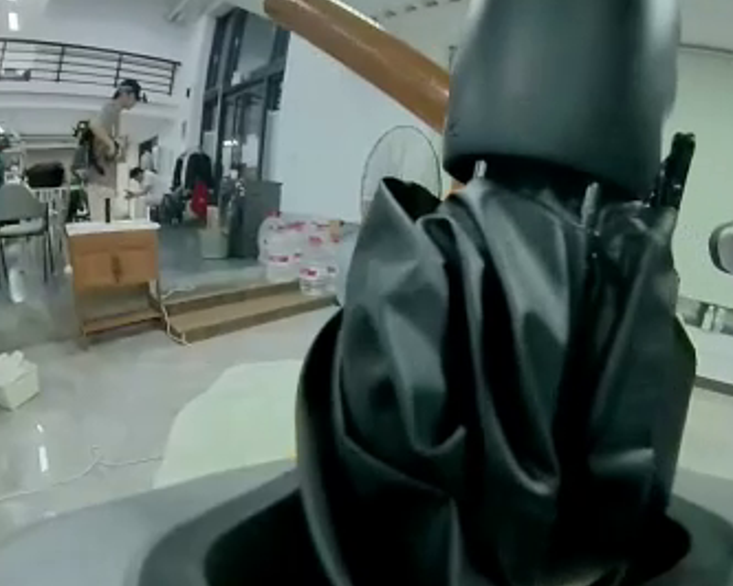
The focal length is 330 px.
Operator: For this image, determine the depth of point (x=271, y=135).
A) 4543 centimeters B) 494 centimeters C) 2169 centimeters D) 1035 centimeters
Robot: B
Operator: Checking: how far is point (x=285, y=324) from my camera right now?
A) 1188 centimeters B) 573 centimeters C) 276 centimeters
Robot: C
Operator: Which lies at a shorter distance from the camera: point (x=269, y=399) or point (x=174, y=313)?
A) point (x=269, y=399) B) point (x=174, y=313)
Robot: A
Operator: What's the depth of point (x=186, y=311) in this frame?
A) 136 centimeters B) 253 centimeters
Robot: B
